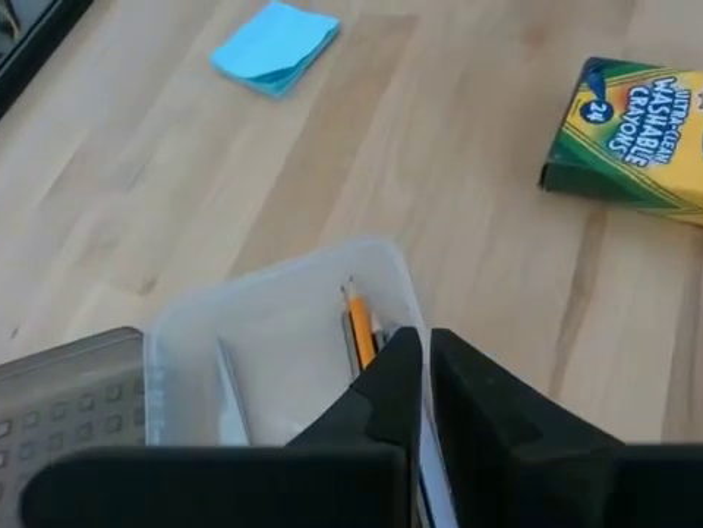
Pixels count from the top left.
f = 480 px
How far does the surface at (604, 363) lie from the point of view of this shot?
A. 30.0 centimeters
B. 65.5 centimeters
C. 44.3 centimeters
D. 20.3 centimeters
D. 20.3 centimeters
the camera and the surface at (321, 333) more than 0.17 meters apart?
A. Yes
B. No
A. Yes
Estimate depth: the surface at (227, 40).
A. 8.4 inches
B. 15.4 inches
B. 15.4 inches
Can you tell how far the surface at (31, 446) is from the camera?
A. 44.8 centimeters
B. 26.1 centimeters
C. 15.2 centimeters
B. 26.1 centimeters
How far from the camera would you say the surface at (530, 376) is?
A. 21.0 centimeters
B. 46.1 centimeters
A. 21.0 centimeters
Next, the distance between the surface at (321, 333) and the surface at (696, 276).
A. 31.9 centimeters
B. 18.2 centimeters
B. 18.2 centimeters
